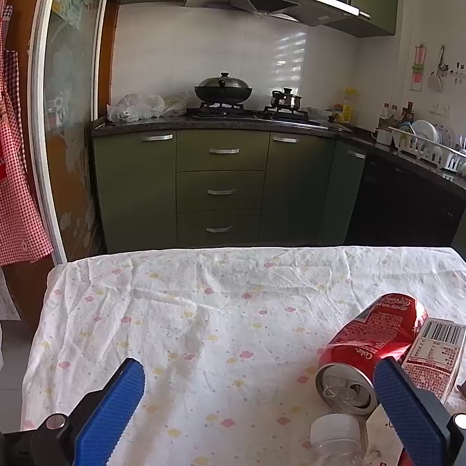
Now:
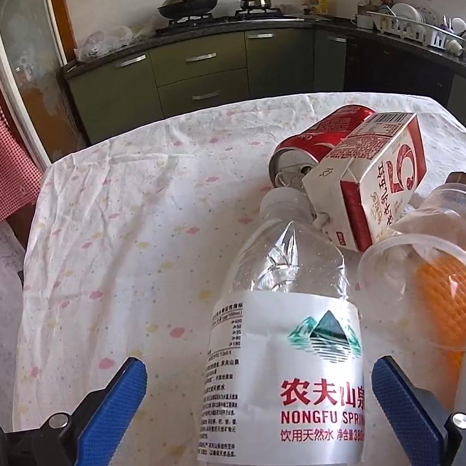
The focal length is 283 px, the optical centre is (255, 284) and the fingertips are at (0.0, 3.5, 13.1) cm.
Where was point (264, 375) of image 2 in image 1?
out of view
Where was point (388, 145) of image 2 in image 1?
[448, 385]
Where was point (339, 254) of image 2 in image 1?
out of view
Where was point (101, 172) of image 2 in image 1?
[120, 304]
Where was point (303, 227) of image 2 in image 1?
out of view
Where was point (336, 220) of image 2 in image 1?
[385, 457]
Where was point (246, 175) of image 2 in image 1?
[282, 357]
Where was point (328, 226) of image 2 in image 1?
[376, 459]
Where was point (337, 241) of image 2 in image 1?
out of view
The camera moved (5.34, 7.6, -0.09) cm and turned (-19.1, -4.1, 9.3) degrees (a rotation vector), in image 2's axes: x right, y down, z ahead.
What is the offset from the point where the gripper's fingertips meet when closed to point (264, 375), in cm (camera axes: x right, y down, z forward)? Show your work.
Same point in image 1: out of view, so can't triangulate
Depth ≈ 9.2 cm
Right of the camera = (x - centre x) × depth / focal length = (264 - 255) × 9.2 / 283 = 0.3 cm
Down from the camera = (y - centre y) × depth / focal length = (375 - 284) × 9.2 / 283 = 3.0 cm
From the fingertips = (right, down, depth) - fingertips = (0.3, 3.0, 9.2) - (0.0, 3.5, 13.1) = (0.3, -0.5, -3.9) cm
Between the fingers? maybe
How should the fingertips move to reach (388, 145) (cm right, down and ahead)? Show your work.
Same point in image 1: (448, 385)
Lens distortion: too large to triangulate
Depth ≈ 13.8 cm
Right of the camera ≈ 7.8 cm
Down from the camera ≈ -8.2 cm
From the fingertips = (right, down, depth) - fingertips = (7.8, -8.2, 13.8) - (0.0, 3.5, 13.1) = (7.8, -11.7, 0.7) cm
Between the fingers? no
